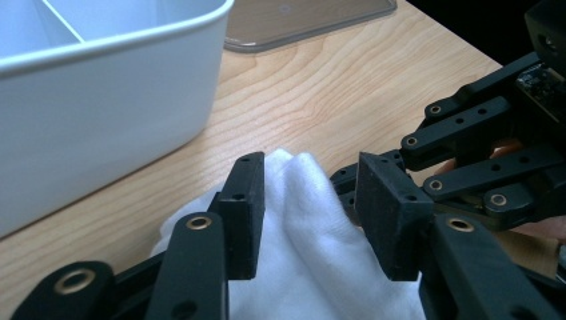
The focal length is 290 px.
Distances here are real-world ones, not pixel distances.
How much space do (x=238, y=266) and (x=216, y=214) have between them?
1.7 centimetres

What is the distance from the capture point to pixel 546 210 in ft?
0.482

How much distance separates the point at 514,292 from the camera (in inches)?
1.97

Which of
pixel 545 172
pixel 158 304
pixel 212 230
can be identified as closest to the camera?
pixel 158 304

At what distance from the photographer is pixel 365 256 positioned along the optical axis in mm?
153

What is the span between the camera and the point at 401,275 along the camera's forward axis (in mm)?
81

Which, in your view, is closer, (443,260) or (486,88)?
(443,260)

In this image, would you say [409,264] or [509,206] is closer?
[409,264]

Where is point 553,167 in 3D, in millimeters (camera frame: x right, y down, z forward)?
(136, 4, 145)

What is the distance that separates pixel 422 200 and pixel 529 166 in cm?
12.0

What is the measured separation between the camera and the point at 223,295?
0.165ft

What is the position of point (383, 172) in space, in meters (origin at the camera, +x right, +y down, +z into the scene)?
(0.031, 0.004, 0.091)

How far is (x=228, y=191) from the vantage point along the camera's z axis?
0.271ft

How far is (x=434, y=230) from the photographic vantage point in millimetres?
71

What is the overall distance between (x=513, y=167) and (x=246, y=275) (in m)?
0.153

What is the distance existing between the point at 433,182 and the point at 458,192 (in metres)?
0.014

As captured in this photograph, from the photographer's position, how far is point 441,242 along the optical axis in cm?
6.6

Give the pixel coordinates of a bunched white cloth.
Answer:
(314, 226)
